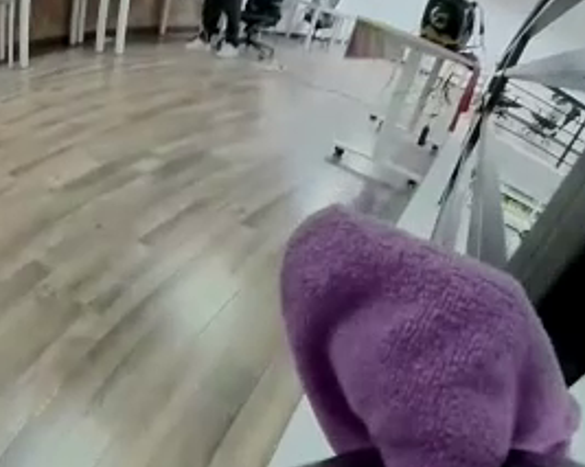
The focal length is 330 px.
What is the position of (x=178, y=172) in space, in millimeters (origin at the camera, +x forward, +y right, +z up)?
(1526, -490, 260)

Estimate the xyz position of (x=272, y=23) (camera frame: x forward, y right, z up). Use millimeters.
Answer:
(3770, -384, 2378)

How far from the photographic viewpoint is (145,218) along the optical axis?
4.063ft

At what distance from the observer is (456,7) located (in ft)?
5.769

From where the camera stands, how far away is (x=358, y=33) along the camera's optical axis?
1.557m

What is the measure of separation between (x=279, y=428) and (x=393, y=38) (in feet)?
5.563

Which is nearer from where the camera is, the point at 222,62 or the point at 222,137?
the point at 222,137

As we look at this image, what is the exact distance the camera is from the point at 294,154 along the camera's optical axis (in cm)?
188.3

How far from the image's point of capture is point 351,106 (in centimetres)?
304.2

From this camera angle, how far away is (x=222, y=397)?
73.5 centimetres

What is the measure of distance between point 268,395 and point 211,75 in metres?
2.824

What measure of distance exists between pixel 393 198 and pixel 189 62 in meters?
2.588

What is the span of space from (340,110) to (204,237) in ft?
6.735

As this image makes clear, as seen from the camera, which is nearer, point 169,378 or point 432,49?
point 169,378

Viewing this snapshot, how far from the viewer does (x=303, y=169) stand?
1.755m

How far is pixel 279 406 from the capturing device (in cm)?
72.4

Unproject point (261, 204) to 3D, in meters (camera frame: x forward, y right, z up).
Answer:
(1.420, -0.123, 0.113)

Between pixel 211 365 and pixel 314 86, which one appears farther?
pixel 314 86

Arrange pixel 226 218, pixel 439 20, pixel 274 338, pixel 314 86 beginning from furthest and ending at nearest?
pixel 314 86 → pixel 439 20 → pixel 226 218 → pixel 274 338

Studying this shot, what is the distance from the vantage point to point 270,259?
1146 millimetres

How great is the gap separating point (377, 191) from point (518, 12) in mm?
6423

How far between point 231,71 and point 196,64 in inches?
13.30

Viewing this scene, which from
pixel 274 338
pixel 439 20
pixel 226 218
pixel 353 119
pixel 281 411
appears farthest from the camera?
pixel 353 119
